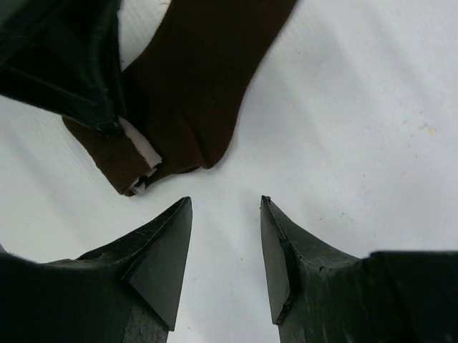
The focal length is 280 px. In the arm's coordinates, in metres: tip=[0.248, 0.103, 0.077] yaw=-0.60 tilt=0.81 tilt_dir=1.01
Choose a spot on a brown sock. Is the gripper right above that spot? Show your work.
Brown sock: at (187, 83)
Spot straight below the gripper: (232, 188)
Gap right in the picture ≈ -0.034 m
Gap up in the picture ≈ 0.080 m
Picture right, in the arm's axes = (cos(yaw), sin(yaw)) = (cos(-0.60), sin(-0.60)) = (0.825, -0.565)
Picture up, in the arm's axes = (-sin(yaw), cos(yaw)) = (0.565, 0.825)
Move = gap right × picture right + gap up × picture up = -0.034 × (0.825, -0.565) + 0.080 × (0.565, 0.825) = (0.017, 0.085) m
New position = tip + move = (0.248, 0.103) + (0.017, 0.085) = (0.265, 0.188) m
Distance to move = √(0.017² + 0.085²) = 0.087 m
Lined up (within 0.02 m)? 0.087 ≥ 0.02, so no
